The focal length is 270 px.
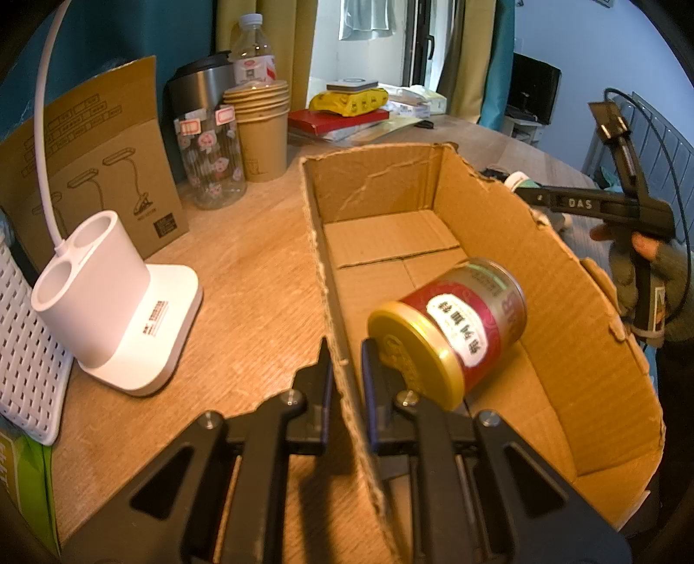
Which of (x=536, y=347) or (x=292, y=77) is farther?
(x=292, y=77)

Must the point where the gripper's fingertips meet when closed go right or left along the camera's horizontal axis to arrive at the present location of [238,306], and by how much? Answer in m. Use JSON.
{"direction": "left", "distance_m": 0.071}

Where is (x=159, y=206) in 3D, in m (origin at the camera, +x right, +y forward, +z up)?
(-0.166, 0.189, 0.066)

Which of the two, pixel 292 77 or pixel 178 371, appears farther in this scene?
pixel 292 77

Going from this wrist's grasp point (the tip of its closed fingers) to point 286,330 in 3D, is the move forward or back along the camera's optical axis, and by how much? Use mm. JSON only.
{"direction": "forward", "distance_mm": 27}

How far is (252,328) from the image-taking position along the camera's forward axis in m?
0.157

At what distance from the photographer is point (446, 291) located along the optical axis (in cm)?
10.2

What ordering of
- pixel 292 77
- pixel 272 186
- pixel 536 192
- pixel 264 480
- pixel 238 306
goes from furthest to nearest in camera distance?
pixel 292 77
pixel 272 186
pixel 536 192
pixel 238 306
pixel 264 480

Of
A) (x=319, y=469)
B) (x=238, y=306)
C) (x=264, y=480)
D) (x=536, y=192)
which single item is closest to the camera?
(x=264, y=480)

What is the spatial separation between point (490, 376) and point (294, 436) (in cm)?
11.7

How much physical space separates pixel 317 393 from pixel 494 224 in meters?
0.154

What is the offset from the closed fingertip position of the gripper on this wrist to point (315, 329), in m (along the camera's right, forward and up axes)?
(-0.017, 0.028, 0.005)

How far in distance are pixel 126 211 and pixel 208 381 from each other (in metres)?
0.162

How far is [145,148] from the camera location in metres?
0.150

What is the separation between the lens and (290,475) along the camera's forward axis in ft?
0.326

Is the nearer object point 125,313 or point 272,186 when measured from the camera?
point 125,313

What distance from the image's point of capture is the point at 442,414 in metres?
0.068

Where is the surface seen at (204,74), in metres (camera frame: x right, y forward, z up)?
(-0.158, 0.200, 0.231)

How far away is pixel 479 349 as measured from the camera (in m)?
0.089

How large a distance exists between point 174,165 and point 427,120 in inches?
19.54

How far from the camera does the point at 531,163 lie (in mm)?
385

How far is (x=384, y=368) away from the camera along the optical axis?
0.094 meters

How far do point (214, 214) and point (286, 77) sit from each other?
0.956 ft

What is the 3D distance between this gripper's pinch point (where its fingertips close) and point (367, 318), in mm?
36

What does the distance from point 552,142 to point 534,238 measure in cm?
221.4

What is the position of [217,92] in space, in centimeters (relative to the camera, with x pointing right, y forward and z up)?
(-15.0, 22.9, 22.2)

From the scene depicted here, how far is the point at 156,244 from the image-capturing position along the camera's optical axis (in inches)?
7.99
